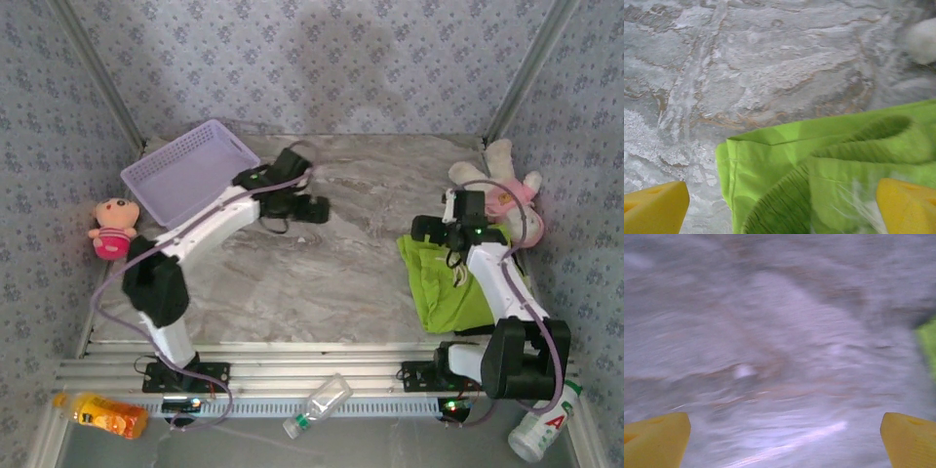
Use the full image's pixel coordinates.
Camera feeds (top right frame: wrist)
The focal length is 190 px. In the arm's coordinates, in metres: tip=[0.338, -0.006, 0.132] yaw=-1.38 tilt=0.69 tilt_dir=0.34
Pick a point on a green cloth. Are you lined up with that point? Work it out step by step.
Green cloth: pixel (819, 165)
Going straight down, the gripper lands at: (792, 178)
Error right in the image: about 0.021 m
Error up in the image: about 0.010 m
Image right, in the arm's axes = (cos(yaw), sin(yaw)) = (cos(-1.38), sin(-1.38)) = (0.190, -0.982)
Image up, in the arm's axes = (-sin(yaw), cos(yaw)) = (0.982, 0.190)
Move = error right * image right + error up * image up = 0.021 * (0.190, -0.982) + 0.010 * (0.982, 0.190) = (0.014, -0.019) m
Target = tip + move = (0.338, -0.006) + (0.014, -0.019) = (0.352, -0.025) m
Distance to move = sqrt(0.014^2 + (-0.019)^2) = 0.024 m
Lined up (within 0.02 m)? 0.024 >= 0.02, so no
